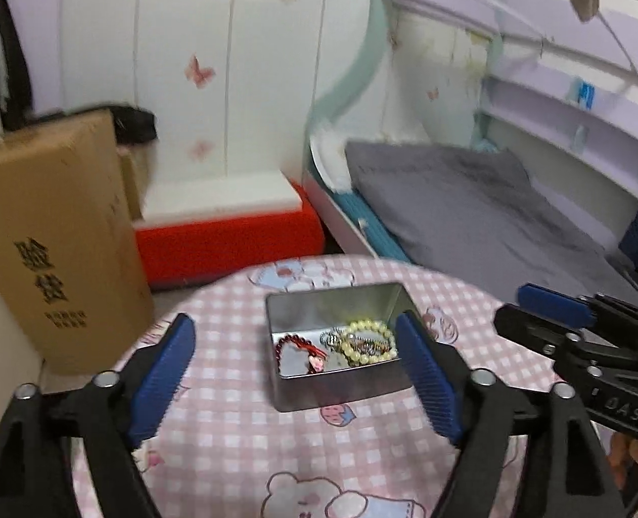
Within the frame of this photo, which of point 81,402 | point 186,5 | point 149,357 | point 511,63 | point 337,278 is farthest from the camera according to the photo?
point 511,63

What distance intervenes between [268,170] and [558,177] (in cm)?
154.3

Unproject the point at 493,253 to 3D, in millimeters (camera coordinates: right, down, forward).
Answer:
(540, -7, 864)

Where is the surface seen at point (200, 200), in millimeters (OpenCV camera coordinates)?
(-466, -226, 1158)

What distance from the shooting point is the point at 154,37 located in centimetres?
86.8

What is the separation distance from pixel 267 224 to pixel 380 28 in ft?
3.420

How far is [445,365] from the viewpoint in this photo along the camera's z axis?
0.084 meters

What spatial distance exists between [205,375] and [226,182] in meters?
1.163

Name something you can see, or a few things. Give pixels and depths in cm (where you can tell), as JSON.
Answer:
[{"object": "pale yellow-green bead bracelet", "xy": [372, 329]}, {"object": "grey cover", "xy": [496, 215], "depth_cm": 104.3}, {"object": "tall cardboard box", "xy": [56, 250], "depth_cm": 58.1}, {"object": "round pink checked table", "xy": [243, 432], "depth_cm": 23.9}, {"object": "silver metal tin", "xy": [334, 392], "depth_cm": 25.4}, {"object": "dark red bead bracelet", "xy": [300, 342]}]

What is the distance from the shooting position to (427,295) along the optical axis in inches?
16.03

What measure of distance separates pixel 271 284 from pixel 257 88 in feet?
3.625

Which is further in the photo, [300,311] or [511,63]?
[511,63]

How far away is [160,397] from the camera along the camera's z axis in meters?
0.077

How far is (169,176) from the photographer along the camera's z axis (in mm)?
1261

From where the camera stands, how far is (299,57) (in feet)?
3.748

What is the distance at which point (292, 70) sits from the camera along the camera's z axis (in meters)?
1.171

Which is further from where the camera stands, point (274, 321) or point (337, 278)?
point (337, 278)

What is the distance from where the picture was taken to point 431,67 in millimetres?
1354
